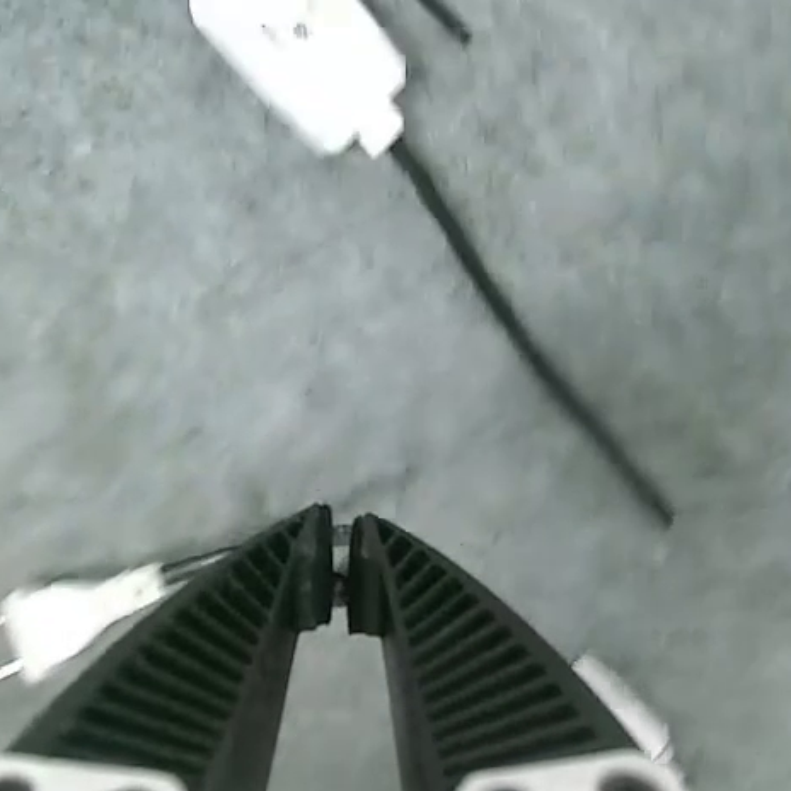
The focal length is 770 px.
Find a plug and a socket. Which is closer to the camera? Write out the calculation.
Plug: pixel (53, 623), depth ≈ 21.1 cm
Socket: pixel (302, 67), depth ≈ 18.7 cm
Compare the depths: 18.7 < 21.1
Answer: socket
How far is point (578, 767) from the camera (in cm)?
7.5
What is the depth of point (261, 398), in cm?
21.2
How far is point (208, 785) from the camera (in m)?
0.076
